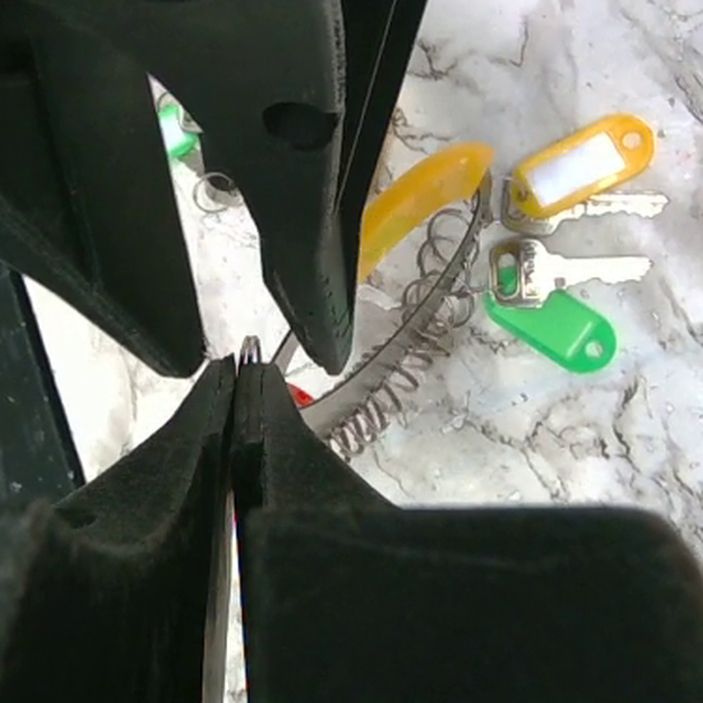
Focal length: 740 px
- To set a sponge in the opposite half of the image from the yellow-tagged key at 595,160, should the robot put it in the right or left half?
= left
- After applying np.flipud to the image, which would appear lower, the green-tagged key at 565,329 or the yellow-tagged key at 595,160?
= the yellow-tagged key
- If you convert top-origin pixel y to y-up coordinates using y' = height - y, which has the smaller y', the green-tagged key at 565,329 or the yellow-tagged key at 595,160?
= the green-tagged key
